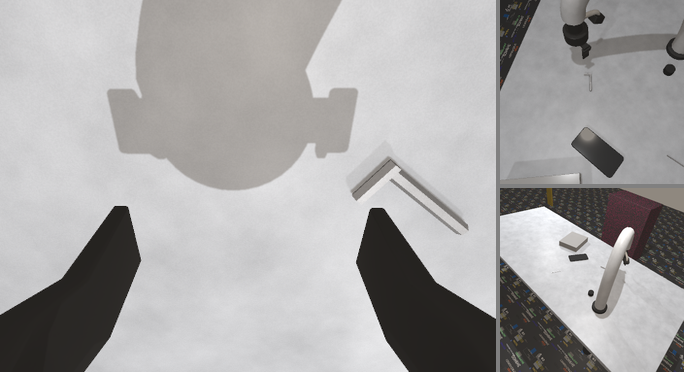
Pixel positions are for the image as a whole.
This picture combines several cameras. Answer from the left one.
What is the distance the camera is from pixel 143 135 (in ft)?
0.49

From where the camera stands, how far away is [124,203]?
0.559 ft

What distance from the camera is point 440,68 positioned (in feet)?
0.45

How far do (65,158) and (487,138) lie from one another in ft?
0.69

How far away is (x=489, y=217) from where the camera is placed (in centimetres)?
17.9

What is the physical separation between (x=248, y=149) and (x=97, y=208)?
9.0cm

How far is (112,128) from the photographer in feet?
0.49

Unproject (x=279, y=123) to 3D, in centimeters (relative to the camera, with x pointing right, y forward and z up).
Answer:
(1.5, 14.8, 3.0)

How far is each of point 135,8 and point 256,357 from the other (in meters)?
0.24

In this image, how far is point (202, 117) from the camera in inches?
5.75

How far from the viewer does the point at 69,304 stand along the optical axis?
69 mm

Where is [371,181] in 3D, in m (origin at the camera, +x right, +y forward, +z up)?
(0.063, 0.160, 0.003)

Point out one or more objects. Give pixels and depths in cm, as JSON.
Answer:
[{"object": "hex key", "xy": [412, 192], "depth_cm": 16.1}]

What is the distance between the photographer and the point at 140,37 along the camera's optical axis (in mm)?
128
